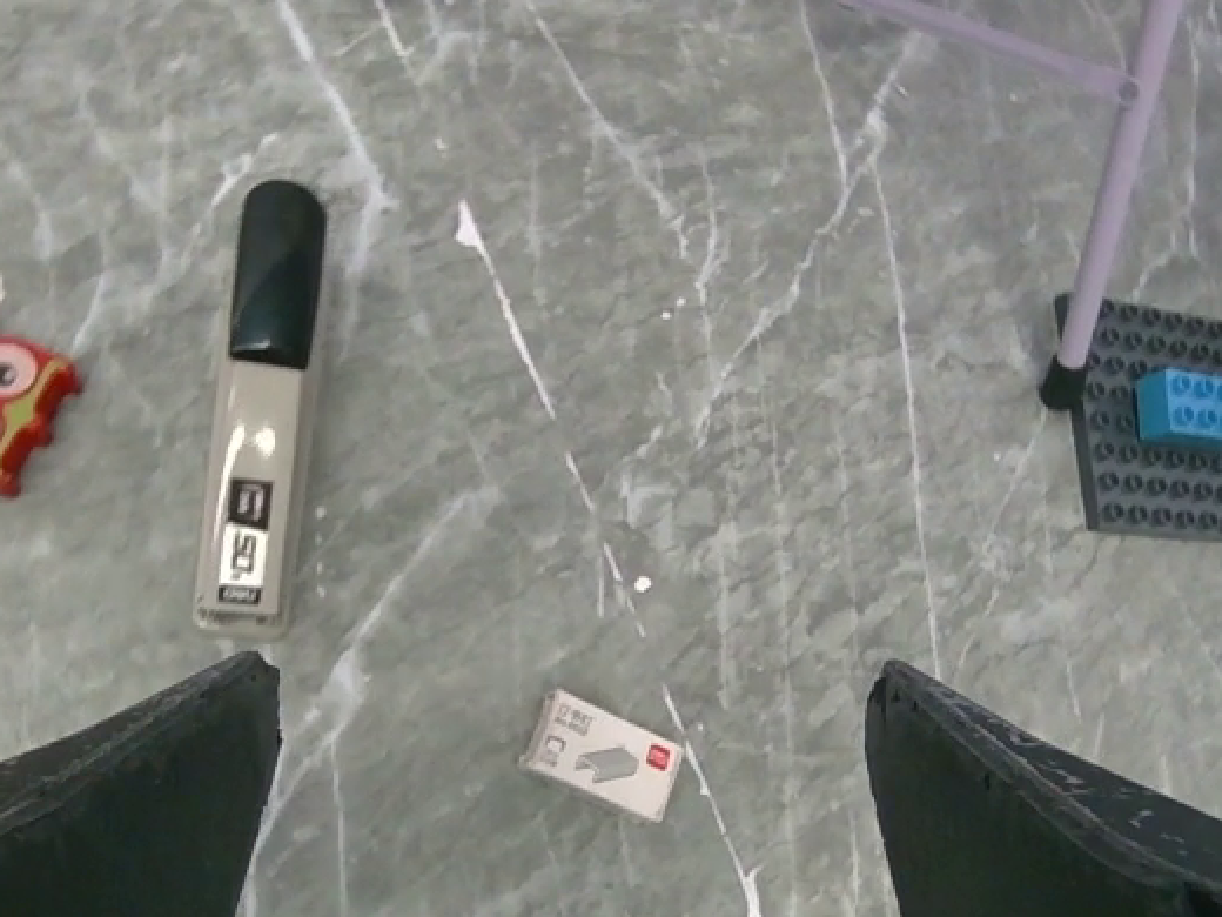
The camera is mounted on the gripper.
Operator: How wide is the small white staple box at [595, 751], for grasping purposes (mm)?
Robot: Approximately 30 mm.
